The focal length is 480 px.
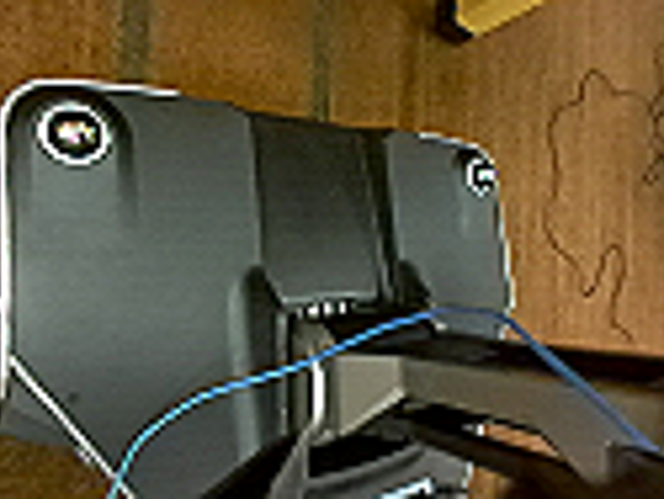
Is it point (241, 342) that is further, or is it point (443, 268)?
point (443, 268)

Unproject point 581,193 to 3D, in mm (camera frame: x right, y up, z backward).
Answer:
(743, 166, -1373)

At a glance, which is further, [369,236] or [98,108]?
[369,236]

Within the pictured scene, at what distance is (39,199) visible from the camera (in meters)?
0.432

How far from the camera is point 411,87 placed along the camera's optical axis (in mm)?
1028

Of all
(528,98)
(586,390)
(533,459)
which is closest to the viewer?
(586,390)

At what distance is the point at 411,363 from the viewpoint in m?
0.374

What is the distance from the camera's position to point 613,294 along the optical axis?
1.461 metres

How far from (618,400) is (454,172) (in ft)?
1.679

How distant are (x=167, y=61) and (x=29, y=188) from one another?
1.362ft

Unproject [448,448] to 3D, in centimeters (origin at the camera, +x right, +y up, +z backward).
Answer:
(8.8, -14.9, -35.4)

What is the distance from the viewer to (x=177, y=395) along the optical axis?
1.515 ft

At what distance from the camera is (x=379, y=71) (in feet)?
3.221

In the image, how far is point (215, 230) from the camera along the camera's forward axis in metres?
0.502

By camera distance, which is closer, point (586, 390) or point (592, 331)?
point (586, 390)

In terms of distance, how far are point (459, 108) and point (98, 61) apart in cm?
73.9

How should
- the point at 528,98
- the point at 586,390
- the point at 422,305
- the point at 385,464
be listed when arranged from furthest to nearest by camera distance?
the point at 528,98 → the point at 422,305 → the point at 385,464 → the point at 586,390

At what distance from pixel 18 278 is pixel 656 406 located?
0.460 m

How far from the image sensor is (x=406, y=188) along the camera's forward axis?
2.143 feet

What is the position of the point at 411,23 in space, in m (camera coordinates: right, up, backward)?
(0.173, 0.490, -1.031)

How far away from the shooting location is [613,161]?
147.2 centimetres

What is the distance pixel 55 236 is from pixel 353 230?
0.329 m

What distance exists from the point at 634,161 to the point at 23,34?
167.1 cm
